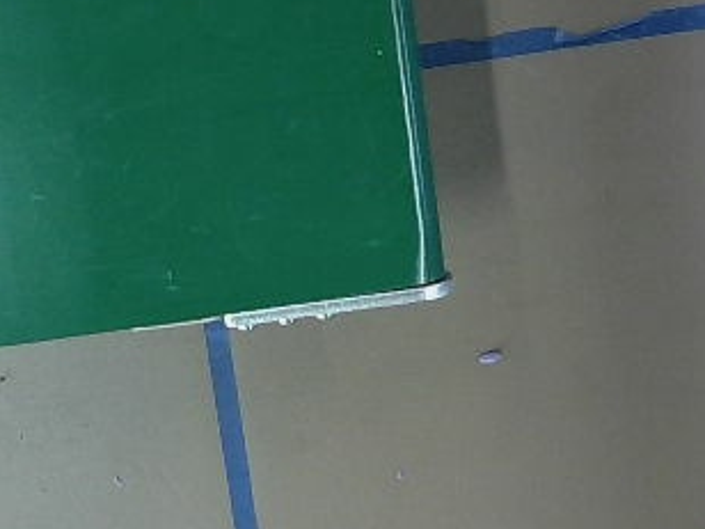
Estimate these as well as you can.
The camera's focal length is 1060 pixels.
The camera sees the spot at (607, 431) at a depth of 47.5 cm.
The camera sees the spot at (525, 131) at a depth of 43.7 cm.
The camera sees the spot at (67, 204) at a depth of 36.4 cm.
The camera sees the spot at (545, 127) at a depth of 43.7 cm.
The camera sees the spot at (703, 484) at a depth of 48.5 cm.
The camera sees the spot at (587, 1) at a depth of 42.4 cm.
